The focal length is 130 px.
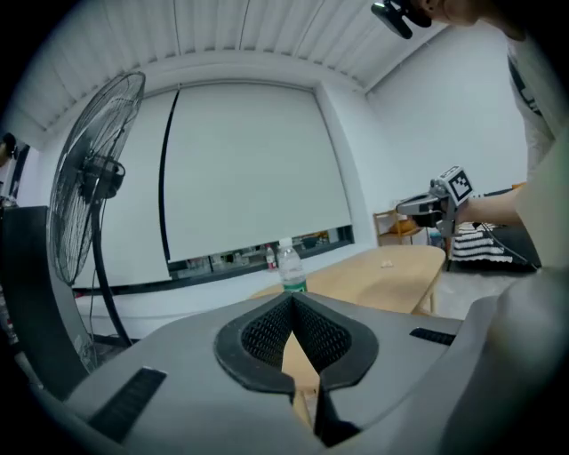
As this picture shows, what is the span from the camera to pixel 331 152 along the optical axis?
1.404m

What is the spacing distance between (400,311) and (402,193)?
1931 mm

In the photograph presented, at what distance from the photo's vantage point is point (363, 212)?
127.4 centimetres

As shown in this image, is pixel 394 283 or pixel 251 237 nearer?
pixel 394 283

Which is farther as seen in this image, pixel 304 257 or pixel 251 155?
pixel 304 257

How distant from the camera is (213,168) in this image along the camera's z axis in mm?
987

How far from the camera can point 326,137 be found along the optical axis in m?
1.411

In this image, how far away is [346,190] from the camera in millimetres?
1417

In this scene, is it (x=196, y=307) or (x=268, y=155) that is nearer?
(x=196, y=307)

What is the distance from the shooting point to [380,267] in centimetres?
53.2

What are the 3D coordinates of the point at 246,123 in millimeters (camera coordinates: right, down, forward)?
(-395, -1002, 1105)

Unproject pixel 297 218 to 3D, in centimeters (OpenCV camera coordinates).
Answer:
(9.1, -7.2, 119.0)

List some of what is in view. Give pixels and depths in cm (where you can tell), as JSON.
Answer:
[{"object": "fan", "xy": [93, 205]}, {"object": "bottle", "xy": [289, 272], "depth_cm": 30.9}]

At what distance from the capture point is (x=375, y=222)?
4.020 ft

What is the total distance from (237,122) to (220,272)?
1.405 m

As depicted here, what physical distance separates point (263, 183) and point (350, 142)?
1.055 m

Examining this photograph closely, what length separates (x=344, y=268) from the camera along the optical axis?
25.58 inches

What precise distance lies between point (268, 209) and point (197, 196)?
0.583 meters
